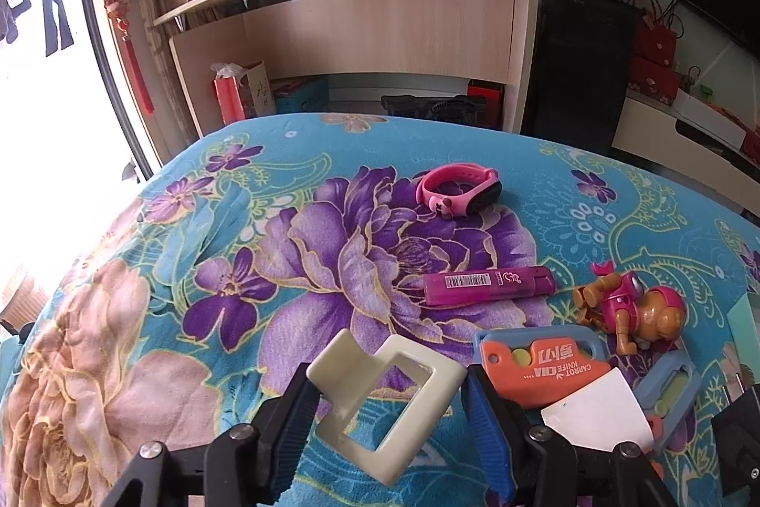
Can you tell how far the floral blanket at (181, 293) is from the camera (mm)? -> Roughly 188 millimetres.
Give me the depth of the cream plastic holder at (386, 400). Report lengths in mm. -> Roughly 149 millimetres.
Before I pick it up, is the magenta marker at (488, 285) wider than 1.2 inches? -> No.
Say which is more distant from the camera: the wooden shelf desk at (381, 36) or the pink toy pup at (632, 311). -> The wooden shelf desk.
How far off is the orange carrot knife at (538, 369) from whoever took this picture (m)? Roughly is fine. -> Roughly 0.13 metres.
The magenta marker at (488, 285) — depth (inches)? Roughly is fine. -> Roughly 7 inches.
